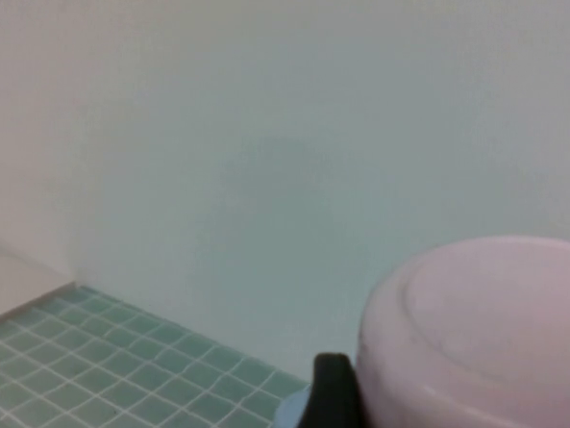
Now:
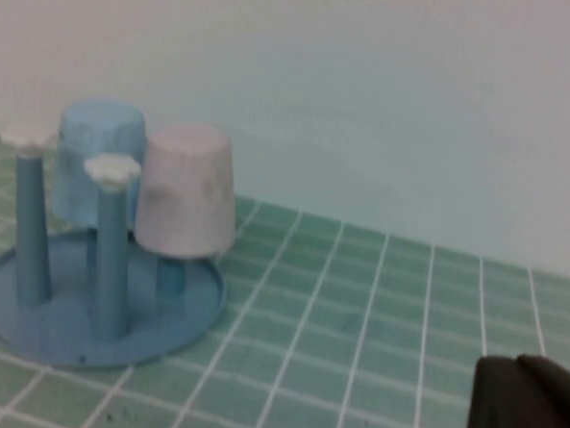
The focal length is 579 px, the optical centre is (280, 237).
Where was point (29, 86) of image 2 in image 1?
[243, 307]
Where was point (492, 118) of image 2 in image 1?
out of view
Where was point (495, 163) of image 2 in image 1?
out of view
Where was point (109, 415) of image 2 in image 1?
out of view
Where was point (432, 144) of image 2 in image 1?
out of view
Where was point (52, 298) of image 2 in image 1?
out of view
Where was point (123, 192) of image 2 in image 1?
out of view
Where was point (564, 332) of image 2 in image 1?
out of view
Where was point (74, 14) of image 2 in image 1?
[285, 256]
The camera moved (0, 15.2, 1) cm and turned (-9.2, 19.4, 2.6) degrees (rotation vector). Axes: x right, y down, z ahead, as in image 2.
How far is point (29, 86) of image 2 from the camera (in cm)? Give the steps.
Match in image 1: (243, 307)
Lens distortion: small
Corrected for the turn = (243, 307) rotated by (9.2, -19.4, -2.6) degrees = (36, 221)
Shift in y = 221 - 86 = 135 px
Pixels from centre = 221 - 237 = -16 px
Depth = (focal length · move down - pixels from centre · move ahead) / shift = (579 · 15.2 - (-16) · 1) / 135 = (8800.8 - (-16)) / 135 = 8816.8 / 135 = 65.3 cm
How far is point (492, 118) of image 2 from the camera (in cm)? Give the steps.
Match in image 1: out of view, so can't triangulate
Depth ≈ 53.7 cm
